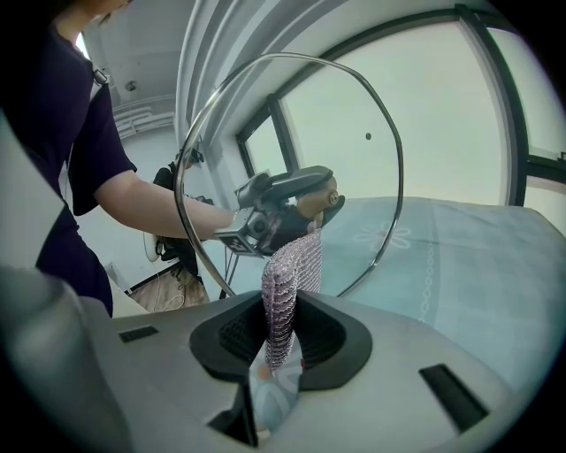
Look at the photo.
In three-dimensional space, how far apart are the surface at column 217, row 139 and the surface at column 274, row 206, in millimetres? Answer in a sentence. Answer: A string stretched from the surface at column 217, row 139 to the surface at column 274, row 206 would measure 2197 mm.
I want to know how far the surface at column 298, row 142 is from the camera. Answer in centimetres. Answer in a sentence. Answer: The depth of the surface at column 298, row 142 is 117.8 cm.
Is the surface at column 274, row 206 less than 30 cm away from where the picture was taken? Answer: Yes
